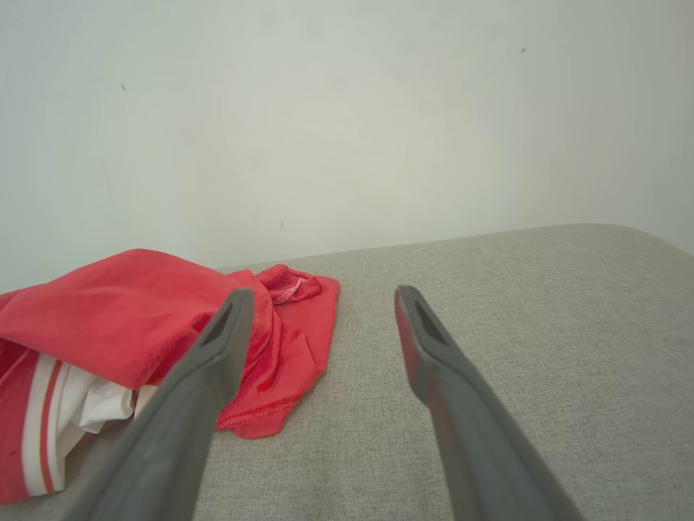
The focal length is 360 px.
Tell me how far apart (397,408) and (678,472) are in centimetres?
14.1

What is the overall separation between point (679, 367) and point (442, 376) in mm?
238

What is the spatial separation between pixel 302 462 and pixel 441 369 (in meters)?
0.149

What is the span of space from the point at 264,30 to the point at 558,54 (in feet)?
1.311

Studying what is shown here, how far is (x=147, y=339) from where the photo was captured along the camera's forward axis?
0.195 meters

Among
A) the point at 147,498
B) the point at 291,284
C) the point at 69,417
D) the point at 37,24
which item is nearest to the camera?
the point at 147,498

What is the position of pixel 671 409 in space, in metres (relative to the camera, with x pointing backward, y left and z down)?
(-0.188, -0.183, 0.084)

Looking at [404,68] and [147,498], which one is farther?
[404,68]

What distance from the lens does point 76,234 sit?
612 millimetres

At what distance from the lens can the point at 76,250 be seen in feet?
2.046

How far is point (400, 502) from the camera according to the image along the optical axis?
0.164m

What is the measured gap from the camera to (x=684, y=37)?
47.6 centimetres

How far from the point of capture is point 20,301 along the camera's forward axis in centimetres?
20.8

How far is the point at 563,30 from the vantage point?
0.481 m

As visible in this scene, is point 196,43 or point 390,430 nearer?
point 390,430

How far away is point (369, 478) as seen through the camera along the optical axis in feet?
0.577

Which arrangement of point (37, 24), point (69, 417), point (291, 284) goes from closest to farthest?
point (69, 417), point (291, 284), point (37, 24)

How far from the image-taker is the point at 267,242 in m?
0.613

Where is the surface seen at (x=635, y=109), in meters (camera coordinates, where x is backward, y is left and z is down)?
(-0.513, -0.413, -0.216)

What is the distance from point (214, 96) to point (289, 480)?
20.61 inches

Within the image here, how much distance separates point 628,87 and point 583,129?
0.075 m

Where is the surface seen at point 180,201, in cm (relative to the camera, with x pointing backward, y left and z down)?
(-58.7, 27.8, -9.8)

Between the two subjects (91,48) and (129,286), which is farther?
(91,48)
